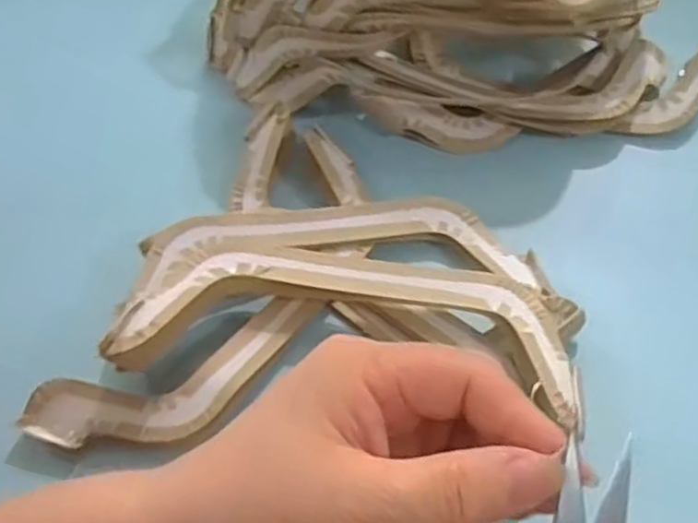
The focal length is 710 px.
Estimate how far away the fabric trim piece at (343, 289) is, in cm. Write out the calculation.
Edges: (102, 340), (580, 409)
Physical span ≈ 26.2 cm
Span in pixels = √((580 − 102)² + (409 − 340)²) = 483 px
Distance = focal length × physical span / span in pixels = 710 × 26.2 / 483 = 38.5 cm
